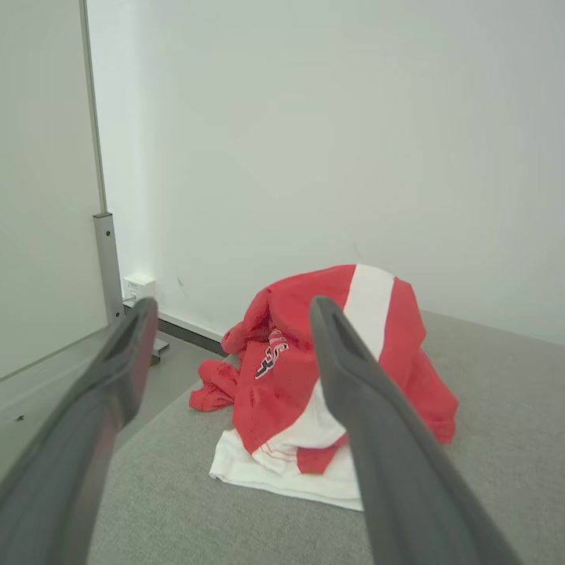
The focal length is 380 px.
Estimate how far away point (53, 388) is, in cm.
90.3
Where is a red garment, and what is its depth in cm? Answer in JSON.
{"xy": [289, 430], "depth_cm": 29.4}
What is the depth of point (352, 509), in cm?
24.7
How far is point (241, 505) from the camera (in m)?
0.257
